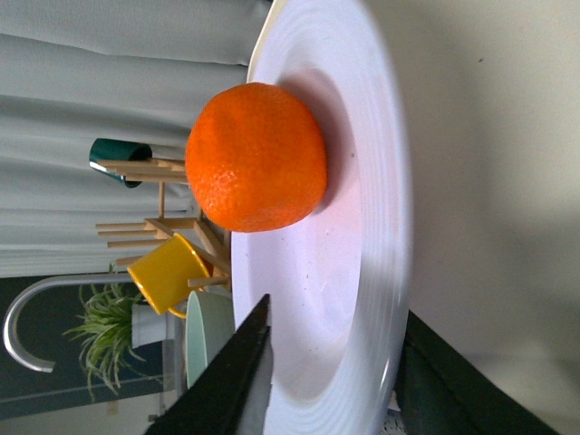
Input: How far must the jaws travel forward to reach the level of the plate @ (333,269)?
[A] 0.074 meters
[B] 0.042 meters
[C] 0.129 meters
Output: A
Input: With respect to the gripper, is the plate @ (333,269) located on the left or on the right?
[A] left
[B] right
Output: B
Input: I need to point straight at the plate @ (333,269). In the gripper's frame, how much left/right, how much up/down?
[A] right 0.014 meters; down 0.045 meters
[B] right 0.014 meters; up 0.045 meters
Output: A
